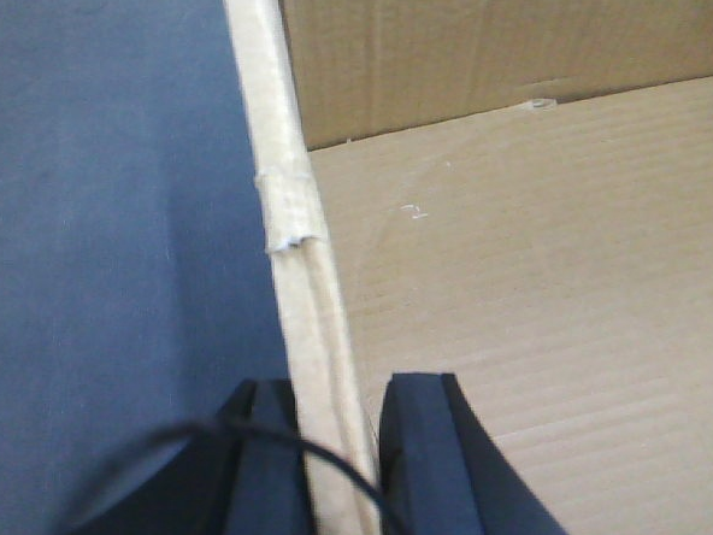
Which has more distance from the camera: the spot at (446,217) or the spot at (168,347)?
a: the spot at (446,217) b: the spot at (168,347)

b

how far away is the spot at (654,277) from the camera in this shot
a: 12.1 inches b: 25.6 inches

a

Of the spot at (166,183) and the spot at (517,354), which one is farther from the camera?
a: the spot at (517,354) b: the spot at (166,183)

b

